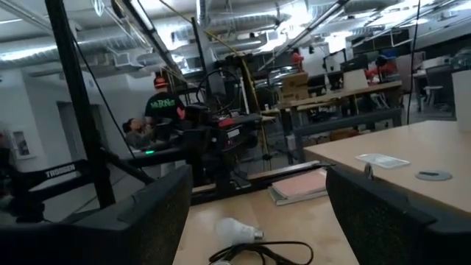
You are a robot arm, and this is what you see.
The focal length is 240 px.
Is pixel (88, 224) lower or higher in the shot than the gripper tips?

lower

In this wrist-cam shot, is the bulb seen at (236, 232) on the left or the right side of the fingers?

left

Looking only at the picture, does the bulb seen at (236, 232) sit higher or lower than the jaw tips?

lower

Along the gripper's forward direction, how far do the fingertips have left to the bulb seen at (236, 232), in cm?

26.8 cm

